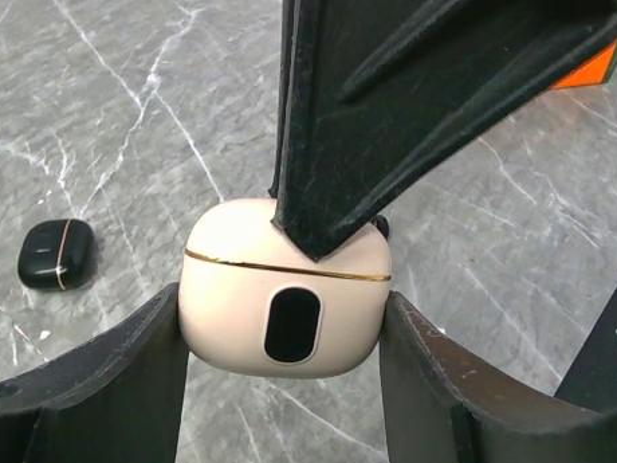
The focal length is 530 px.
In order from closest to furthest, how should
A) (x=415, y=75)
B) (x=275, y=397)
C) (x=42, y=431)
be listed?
(x=42, y=431) < (x=415, y=75) < (x=275, y=397)

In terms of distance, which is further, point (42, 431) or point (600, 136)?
point (600, 136)

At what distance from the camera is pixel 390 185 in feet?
0.374

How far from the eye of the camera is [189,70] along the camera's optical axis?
1.704 ft

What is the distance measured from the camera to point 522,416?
0.064 meters

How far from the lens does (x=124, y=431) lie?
3.49 inches

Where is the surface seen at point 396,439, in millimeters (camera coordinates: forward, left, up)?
(115, -19, -46)

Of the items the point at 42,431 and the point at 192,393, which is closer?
the point at 42,431

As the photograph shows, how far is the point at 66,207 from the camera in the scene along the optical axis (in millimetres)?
393

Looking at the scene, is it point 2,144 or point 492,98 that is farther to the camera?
point 2,144

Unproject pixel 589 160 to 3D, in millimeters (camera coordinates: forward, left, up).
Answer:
(442, -238, 60)

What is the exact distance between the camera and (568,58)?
9.9cm

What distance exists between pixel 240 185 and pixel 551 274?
0.236m

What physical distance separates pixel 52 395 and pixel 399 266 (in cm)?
30.3

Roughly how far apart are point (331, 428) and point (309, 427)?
0.041 feet

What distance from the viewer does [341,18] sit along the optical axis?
0.329 ft

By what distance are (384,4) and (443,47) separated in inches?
0.57

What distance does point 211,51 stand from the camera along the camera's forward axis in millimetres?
545

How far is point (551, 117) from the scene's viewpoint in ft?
1.575

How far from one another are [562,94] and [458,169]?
6.57 inches

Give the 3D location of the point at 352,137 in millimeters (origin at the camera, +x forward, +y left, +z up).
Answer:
(110, -9, 20)

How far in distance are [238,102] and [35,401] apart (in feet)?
1.439

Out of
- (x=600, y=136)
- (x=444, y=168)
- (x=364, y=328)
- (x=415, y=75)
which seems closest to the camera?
(x=415, y=75)
